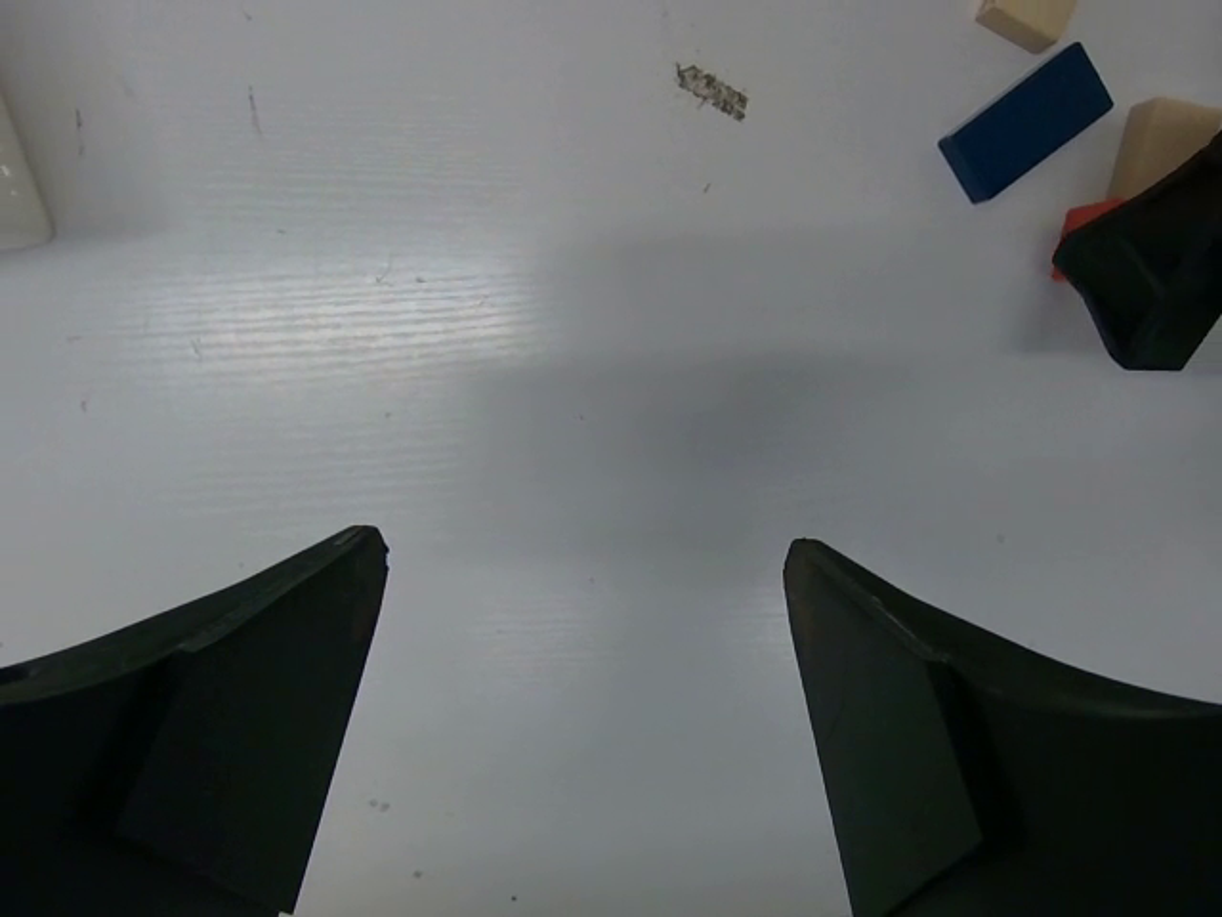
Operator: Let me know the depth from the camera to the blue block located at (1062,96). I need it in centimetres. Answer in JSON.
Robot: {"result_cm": 28.9}
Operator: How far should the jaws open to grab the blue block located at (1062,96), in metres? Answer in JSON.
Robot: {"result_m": 0.028}
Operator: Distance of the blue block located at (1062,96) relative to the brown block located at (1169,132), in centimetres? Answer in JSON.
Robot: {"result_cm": 4.8}
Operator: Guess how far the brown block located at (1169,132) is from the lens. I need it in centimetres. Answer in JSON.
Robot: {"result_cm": 29.5}
